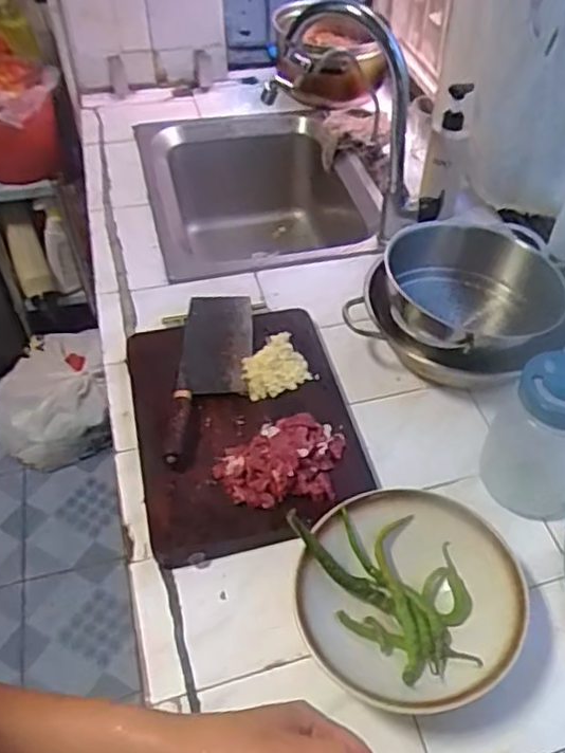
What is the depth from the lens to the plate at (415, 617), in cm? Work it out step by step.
Edges: (293, 598), (529, 598)
Actual span across the line of sight: about 22.8 cm
Span in the image = 529 - 293 = 236 px
Focal length: about 680 px
Depth = focal length * actual span / span in the image = 680 * 22.8 / 236 = 65.7 cm
